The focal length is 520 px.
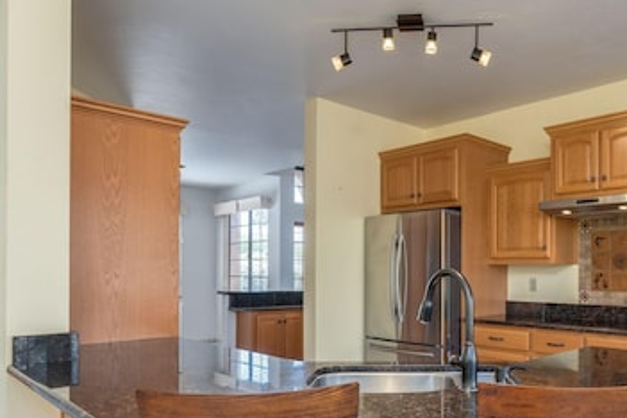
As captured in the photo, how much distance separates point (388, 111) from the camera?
4.52m

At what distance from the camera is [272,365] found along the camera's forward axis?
2060mm

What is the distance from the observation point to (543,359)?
1.83 meters

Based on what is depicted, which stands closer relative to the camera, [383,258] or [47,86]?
[47,86]

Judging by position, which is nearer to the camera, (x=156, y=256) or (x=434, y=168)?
(x=156, y=256)

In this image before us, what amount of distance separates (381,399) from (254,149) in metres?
5.03

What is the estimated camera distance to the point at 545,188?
3652 millimetres

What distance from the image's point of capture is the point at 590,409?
865 millimetres

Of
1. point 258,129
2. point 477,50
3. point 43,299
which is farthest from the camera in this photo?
point 258,129

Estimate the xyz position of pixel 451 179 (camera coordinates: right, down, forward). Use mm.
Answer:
(1075, -226, 3956)

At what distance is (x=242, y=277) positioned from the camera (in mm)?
8512

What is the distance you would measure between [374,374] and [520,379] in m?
0.57

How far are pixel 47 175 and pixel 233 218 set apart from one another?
6.57m

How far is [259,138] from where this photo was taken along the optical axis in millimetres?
5726

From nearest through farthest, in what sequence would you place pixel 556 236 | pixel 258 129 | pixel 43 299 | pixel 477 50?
pixel 43 299
pixel 477 50
pixel 556 236
pixel 258 129

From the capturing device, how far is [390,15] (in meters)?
2.86

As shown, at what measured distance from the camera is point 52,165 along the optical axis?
227 centimetres

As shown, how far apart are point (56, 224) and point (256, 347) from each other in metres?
3.53

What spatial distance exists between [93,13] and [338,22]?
4.19 ft

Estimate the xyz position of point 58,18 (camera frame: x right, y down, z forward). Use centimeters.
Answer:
(-96, -72, 237)

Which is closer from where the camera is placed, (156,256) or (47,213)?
(47,213)

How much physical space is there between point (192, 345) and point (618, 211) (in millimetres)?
2902

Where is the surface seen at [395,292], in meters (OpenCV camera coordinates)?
(0.65, 0.65, 3.96)
